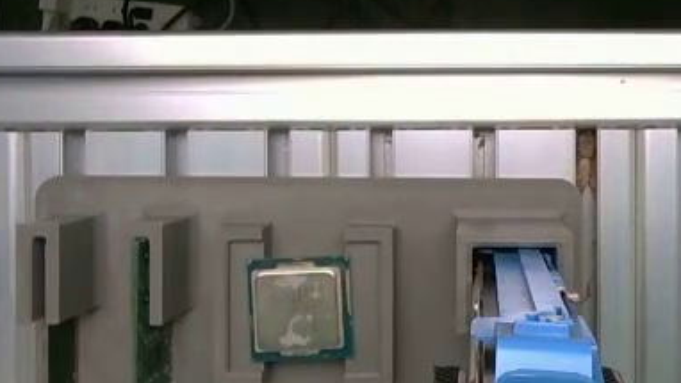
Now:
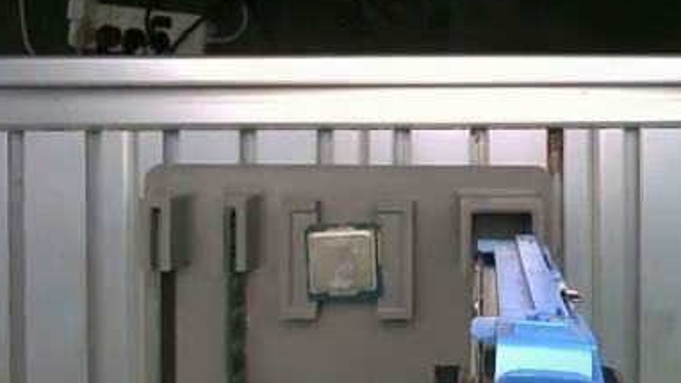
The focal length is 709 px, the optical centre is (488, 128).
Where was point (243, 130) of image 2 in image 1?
[170, 131]
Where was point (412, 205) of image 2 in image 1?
[393, 233]
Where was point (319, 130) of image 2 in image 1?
[271, 131]
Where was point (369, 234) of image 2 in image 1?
[335, 272]
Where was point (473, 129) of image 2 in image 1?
[476, 129]
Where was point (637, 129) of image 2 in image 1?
out of view
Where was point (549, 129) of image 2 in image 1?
[578, 129]
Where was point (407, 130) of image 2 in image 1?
[388, 131]
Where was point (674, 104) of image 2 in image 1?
out of view
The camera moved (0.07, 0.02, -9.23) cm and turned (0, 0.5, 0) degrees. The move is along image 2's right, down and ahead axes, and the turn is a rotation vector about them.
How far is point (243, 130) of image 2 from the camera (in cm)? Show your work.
Same point in image 1: (170, 131)
Lens distortion: small
Corrected for the turn = (170, 131) rotated by (0, -0.5, 0) degrees = (163, 131)
Shift in x = 163 - 243 = -80 px
Pixels from centre = 163 - 488 = -325 px
Depth = (focal length * move right - pixels from centre * move ahead) / shift = (709 * 0.07 - (-325) * (-9.23)) / (-80) = (49.63 - 2999.75) / (-80) = -2950.12 / (-80) = 36.9 cm
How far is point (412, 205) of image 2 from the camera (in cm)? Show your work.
Same point in image 1: (393, 233)
Lens distortion: small
Corrected for the turn = (393, 233) rotated by (0, -0.5, 0) degrees = (387, 233)
Shift in y = 233 - 205 = 28 px
Pixels from centre = 233 - 128 = 105 px
Depth = (focal length * move down - pixels from centre * move ahead) / shift = (709 * 0.02 - 105 * (-9.23)) / 28 = (14.18 - (-969.15)) / 28 = 983.33 / 28 = 35.1 cm
